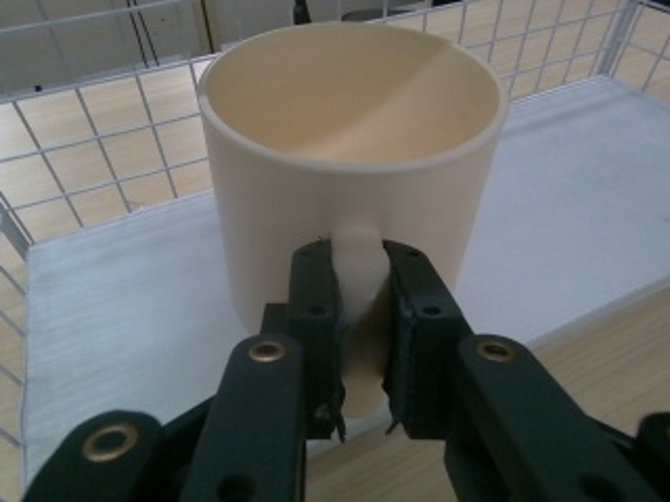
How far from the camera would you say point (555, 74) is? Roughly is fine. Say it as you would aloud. Thirty-six centimetres
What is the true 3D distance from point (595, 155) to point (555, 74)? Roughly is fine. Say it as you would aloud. Thirteen centimetres
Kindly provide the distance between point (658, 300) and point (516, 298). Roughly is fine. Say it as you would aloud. Seven centimetres
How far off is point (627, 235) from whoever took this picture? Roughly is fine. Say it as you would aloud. Twenty-two centimetres
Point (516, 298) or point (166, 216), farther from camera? Point (166, 216)
